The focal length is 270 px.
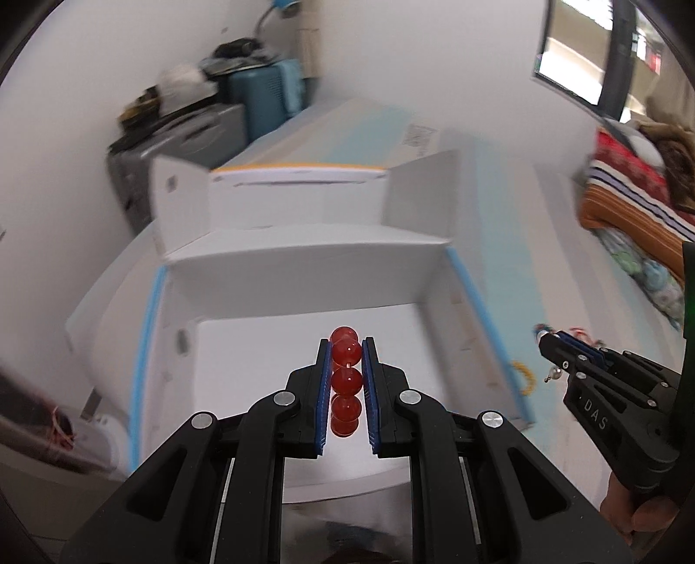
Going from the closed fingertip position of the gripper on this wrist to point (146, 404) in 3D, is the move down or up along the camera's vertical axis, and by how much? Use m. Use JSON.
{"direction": "down", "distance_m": 0.067}

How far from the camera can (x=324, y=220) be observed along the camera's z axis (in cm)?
49.1

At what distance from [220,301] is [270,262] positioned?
94 millimetres

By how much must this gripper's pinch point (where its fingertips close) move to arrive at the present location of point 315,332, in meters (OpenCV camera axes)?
(-0.039, 0.028, 0.213)

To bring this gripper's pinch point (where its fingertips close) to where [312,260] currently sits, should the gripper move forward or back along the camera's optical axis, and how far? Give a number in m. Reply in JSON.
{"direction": "forward", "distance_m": 0.159}

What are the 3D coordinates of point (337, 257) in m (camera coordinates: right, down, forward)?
(-0.008, -0.030, 0.294)

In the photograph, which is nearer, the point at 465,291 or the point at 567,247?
the point at 465,291

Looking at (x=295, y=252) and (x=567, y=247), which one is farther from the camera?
(x=567, y=247)

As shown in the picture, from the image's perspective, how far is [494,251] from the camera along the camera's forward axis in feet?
1.667

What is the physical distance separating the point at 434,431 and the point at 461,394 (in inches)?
10.50

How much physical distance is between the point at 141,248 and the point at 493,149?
50.20 inches

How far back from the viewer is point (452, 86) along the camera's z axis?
0.857 metres

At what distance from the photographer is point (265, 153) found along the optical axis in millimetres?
671

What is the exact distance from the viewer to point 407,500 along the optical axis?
22.0 centimetres

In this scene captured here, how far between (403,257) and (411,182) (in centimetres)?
16.4

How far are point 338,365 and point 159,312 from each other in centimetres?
20.6

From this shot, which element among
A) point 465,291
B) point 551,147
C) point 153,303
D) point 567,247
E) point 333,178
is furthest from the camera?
point 551,147

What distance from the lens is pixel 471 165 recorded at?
79.5cm

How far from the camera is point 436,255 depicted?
317 mm

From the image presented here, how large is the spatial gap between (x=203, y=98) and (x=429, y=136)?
0.824 meters

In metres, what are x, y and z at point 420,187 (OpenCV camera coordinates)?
(0.113, -0.146, 0.370)

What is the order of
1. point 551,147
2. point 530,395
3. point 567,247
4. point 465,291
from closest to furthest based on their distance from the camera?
point 465,291 → point 530,395 → point 567,247 → point 551,147

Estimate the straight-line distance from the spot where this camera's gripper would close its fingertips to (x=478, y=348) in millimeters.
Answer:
188

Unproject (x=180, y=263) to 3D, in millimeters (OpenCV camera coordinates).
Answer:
(-177, -24, 249)

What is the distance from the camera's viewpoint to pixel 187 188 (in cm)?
31.6

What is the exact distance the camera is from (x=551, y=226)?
63.8cm

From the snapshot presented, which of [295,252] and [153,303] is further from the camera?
[295,252]
